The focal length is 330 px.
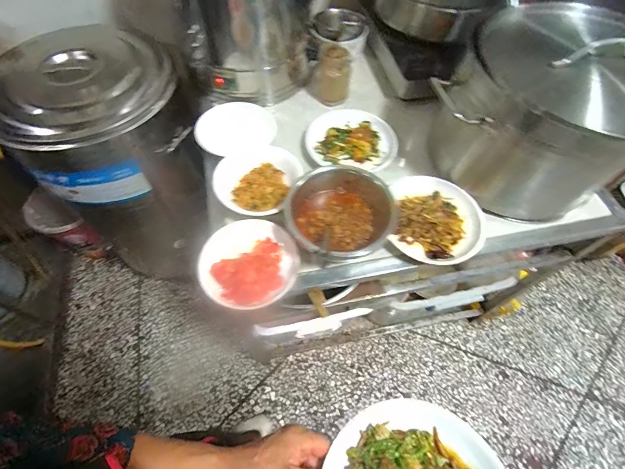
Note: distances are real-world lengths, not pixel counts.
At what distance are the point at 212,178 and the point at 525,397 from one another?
1224 mm

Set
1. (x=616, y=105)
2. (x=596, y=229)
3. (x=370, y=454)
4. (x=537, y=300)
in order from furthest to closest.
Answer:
(x=537, y=300)
(x=596, y=229)
(x=616, y=105)
(x=370, y=454)

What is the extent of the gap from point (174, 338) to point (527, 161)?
4.018 feet

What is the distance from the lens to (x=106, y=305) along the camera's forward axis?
125.8 cm

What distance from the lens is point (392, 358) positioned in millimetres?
1208

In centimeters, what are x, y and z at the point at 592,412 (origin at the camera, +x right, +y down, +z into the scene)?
(89.9, 57.1, 105.0)

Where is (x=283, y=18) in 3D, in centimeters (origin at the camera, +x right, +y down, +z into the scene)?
(-6.6, -49.7, 75.4)

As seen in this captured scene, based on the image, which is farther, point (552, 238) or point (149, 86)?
point (149, 86)

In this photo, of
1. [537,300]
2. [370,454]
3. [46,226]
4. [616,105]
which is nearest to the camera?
[370,454]

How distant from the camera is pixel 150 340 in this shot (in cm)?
121.7

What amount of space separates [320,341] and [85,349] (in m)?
0.84

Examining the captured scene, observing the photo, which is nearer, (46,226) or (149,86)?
(149,86)

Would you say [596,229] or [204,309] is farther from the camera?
[204,309]

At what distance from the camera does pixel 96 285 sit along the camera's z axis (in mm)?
1294

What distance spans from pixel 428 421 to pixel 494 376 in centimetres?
96.4

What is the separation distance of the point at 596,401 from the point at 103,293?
1780mm

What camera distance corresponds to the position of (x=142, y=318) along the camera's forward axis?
1.25 m

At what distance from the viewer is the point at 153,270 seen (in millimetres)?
1339

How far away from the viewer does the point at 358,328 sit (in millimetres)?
1239

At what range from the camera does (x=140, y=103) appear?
0.72 meters

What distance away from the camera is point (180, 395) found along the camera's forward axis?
3.658ft

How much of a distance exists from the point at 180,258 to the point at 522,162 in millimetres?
1220

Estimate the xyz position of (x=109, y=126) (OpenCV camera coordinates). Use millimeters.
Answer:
(-416, -221, 671)
